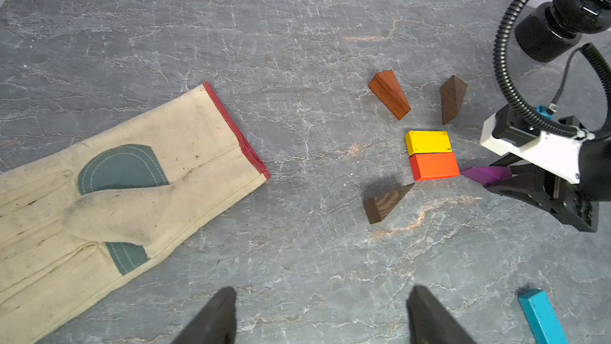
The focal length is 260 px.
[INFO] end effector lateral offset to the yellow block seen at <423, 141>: right: 14.1 cm
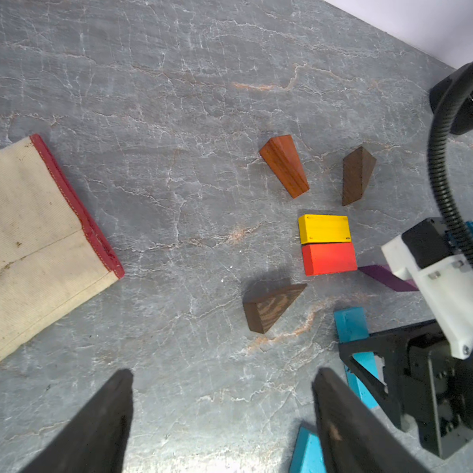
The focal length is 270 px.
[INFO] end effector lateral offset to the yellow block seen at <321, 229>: right: 11.3 cm
